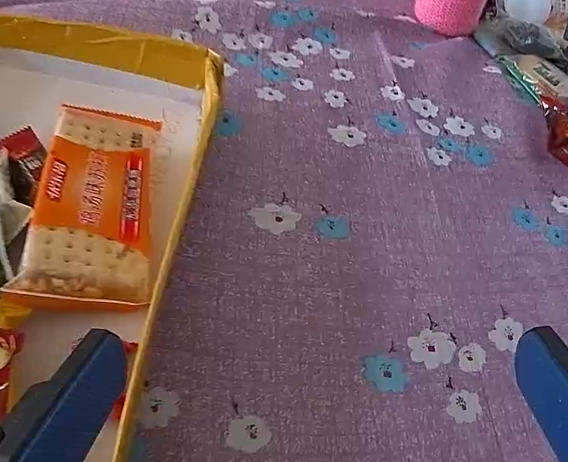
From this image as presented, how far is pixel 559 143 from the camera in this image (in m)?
0.35

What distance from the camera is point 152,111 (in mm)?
287

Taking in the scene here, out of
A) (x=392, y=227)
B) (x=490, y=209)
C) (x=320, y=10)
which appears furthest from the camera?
(x=320, y=10)

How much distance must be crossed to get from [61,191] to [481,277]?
0.23m

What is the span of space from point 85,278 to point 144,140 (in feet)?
0.31

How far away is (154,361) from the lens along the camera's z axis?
0.19 meters

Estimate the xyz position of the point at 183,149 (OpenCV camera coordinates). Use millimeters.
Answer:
(-61, -48, 272)

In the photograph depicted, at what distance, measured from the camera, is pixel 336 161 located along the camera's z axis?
29.6cm

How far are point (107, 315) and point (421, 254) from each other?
0.17 m

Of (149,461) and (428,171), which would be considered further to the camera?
(428,171)

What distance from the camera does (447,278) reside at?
0.25 meters

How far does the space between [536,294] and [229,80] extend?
10.27 inches

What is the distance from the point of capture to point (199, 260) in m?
0.23

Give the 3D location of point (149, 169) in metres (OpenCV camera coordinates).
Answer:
(-0.070, -0.031, 0.233)

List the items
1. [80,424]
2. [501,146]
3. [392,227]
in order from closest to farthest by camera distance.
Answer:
[80,424]
[392,227]
[501,146]

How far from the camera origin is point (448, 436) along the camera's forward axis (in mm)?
191

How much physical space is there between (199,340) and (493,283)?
171mm

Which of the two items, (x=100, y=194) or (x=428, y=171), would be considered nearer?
(x=100, y=194)

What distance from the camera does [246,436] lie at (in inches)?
7.01

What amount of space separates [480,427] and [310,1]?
0.44 m

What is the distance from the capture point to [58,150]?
21.2 cm

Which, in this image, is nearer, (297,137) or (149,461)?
(149,461)

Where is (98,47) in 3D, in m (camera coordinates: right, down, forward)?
(-0.128, -0.122, 0.281)
